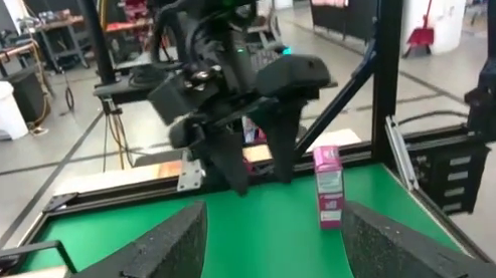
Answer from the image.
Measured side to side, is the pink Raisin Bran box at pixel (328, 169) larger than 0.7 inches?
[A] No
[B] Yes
[B]
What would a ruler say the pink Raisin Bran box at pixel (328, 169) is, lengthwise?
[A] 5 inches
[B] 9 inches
[A]
